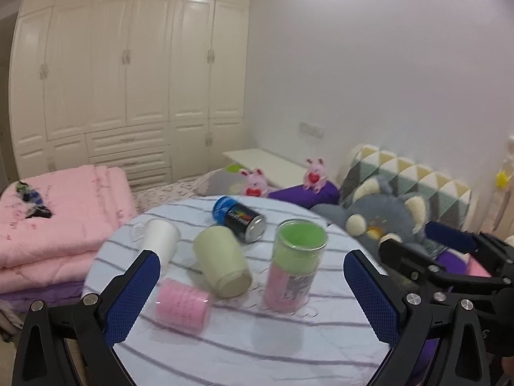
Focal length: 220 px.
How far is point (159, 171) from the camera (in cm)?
198.9
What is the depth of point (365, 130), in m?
1.161
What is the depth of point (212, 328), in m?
0.260
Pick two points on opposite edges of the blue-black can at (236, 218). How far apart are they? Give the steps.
Real size ≈ 12.2 cm
Endpoints: (215, 204), (262, 235)
Apparent size = √((262 - 215)² + (235 - 204)²) = 56 px
